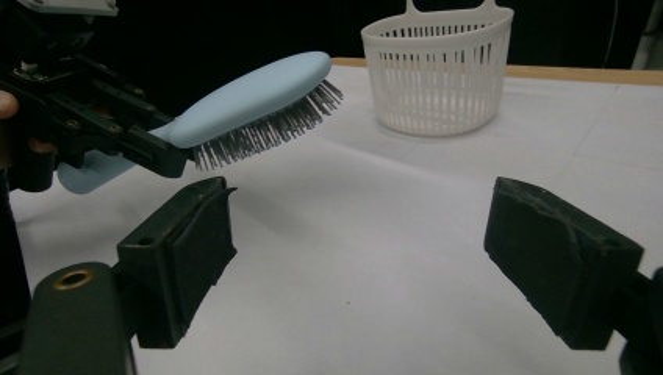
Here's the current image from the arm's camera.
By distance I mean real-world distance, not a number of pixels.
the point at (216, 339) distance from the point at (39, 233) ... 10.0 inches
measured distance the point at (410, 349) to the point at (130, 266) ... 5.6 inches
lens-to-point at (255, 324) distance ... 7.6 inches
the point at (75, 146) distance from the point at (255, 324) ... 6.2 inches
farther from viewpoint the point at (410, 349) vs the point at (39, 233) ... The point at (39, 233)
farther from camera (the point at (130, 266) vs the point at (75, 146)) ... The point at (75, 146)
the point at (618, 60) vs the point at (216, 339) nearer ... The point at (216, 339)
